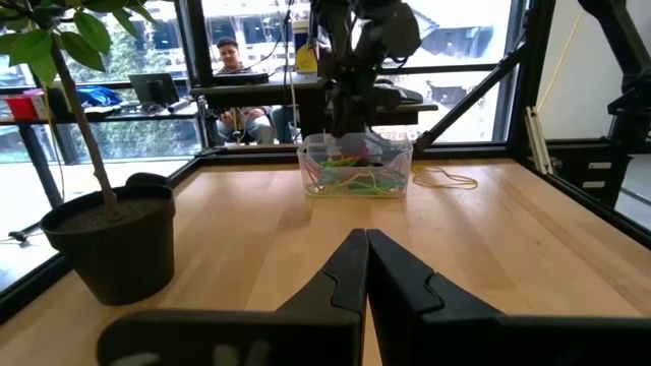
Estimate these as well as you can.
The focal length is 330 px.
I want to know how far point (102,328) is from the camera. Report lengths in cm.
Around 31.6 centimetres.
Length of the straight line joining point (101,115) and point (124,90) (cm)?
Around 93.9 centimetres.
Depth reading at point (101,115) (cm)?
Around 205.6 centimetres.
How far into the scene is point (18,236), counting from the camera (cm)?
Around 236.7 centimetres.
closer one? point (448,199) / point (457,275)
Point (457,275).
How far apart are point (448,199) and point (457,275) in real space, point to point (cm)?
Around 20.4 centimetres.
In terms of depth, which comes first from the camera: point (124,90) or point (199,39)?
Point (199,39).
